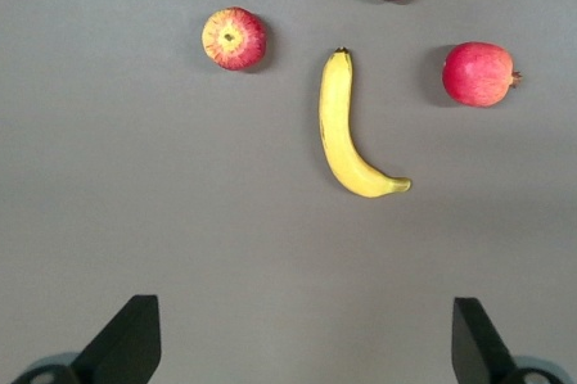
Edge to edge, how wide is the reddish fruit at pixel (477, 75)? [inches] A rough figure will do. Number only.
4
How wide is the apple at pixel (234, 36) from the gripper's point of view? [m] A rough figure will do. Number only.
0.07
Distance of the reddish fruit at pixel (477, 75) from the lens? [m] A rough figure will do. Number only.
0.54
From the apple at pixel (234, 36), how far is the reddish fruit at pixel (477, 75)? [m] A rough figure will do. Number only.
0.27
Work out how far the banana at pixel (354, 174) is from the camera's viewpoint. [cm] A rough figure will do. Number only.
60
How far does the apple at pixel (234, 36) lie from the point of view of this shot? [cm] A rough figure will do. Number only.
55
